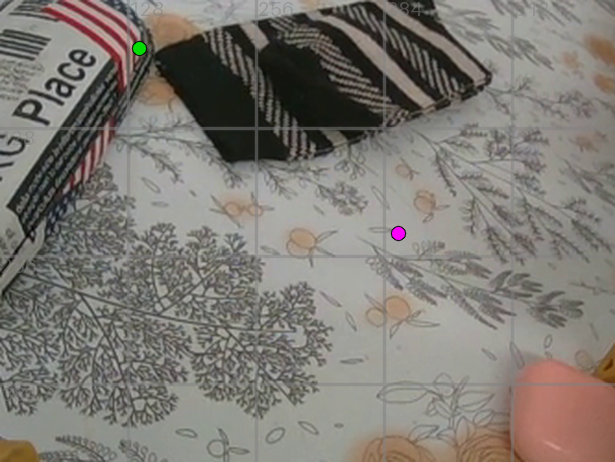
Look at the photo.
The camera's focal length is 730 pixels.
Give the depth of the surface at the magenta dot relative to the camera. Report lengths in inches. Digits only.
12.6
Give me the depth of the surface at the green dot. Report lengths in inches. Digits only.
11.9
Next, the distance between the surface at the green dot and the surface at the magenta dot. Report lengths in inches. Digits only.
5.3
